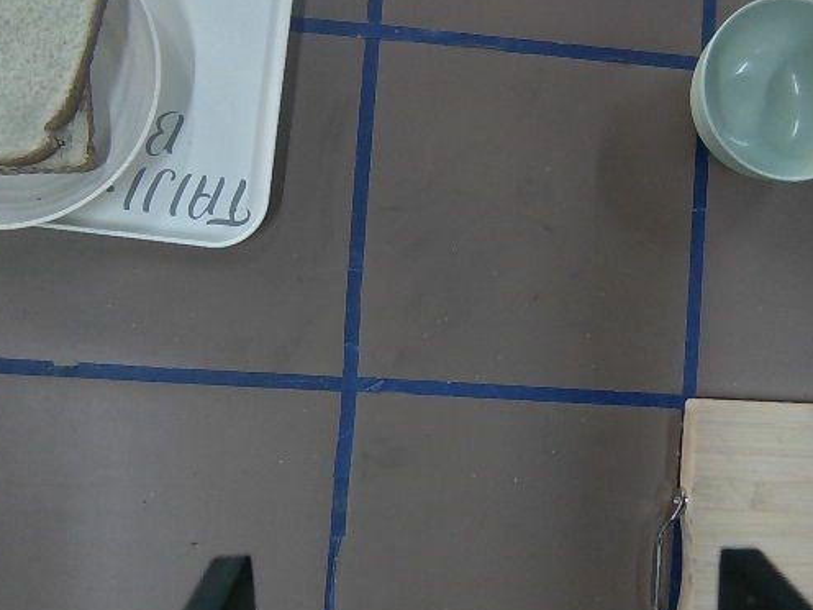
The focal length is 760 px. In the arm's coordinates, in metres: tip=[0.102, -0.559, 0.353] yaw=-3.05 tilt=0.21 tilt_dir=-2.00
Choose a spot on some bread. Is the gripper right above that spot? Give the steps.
Bread: at (0, 10)
Spot straight below the gripper: (390, 419)
Gap right in the picture ≈ -0.225 m
Gap up in the picture ≈ 0.250 m
Picture right, in the arm's axes = (cos(yaw), sin(yaw)) = (cos(-3.05), sin(-3.05)) = (-0.996, -0.091)
Picture up, in the arm's axes = (-sin(yaw), cos(yaw)) = (0.091, -0.996)
Move = gap right * picture right + gap up * picture up = -0.225 * (-0.996, -0.091) + 0.250 * (0.091, -0.996) = (0.247, -0.229) m
Target = tip + move = (0.102, -0.559) + (0.247, -0.229) = (0.349, -0.788) m
Distance to move = sqrt(0.247^2 + (-0.229)^2) = 0.337 m
Lined up (within 0.02 m)? 0.337 >= 0.02, so no
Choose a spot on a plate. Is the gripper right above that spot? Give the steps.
Plate: at (128, 59)
Spot straight below the gripper: (390, 419)
Gap right in the picture ≈ -0.165 m
Gap up in the picture ≈ 0.238 m
Picture right, in the arm's axes = (cos(yaw), sin(yaw)) = (cos(-3.05), sin(-3.05)) = (-0.996, -0.091)
Picture up, in the arm's axes = (-sin(yaw), cos(yaw)) = (0.091, -0.996)
Move = gap right * picture right + gap up * picture up = -0.165 * (-0.996, -0.091) + 0.238 * (0.091, -0.996) = (0.186, -0.222) m
Target = tip + move = (0.102, -0.559) + (0.186, -0.222) = (0.288, -0.781) m
Distance to move = sqrt(0.186^2 + (-0.222)^2) = 0.290 m
Lined up (within 0.02 m)? 0.290 >= 0.02, so no
